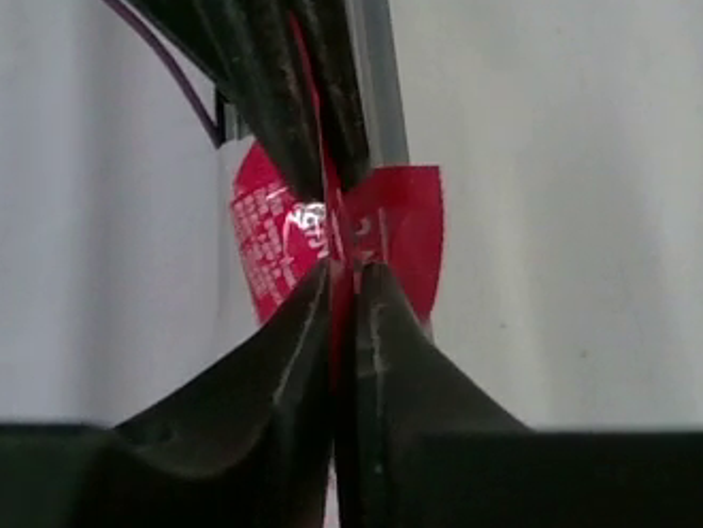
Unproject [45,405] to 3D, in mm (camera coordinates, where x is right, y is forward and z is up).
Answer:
(-217, 613, -100)

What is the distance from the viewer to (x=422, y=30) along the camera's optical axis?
0.398 m

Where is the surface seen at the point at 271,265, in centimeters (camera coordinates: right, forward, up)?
(-1.5, 16.5, 0.0)

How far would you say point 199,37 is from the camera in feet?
0.543

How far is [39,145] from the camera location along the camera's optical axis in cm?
71.4

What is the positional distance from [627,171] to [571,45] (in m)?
0.062

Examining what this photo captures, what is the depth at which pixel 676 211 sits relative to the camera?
0.951 ft

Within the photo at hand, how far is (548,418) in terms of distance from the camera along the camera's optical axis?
0.316 meters

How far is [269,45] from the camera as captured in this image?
0.138 metres

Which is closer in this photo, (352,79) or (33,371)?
(352,79)

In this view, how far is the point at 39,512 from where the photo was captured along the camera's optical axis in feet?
0.109

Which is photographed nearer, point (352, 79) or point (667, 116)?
point (352, 79)

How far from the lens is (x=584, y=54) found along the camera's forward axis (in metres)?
0.328

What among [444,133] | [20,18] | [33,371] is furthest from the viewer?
[20,18]

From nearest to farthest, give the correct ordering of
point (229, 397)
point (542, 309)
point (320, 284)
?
point (229, 397) → point (320, 284) → point (542, 309)

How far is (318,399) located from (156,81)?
0.538 meters

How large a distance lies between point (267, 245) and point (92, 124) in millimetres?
527

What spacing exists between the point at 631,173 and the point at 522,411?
100mm

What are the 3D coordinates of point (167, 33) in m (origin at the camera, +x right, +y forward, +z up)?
(-0.038, 0.169, 0.047)

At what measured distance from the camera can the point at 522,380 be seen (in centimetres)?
32.6

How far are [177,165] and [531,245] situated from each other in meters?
0.289

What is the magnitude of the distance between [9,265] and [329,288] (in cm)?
64.7

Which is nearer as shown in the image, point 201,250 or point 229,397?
point 229,397
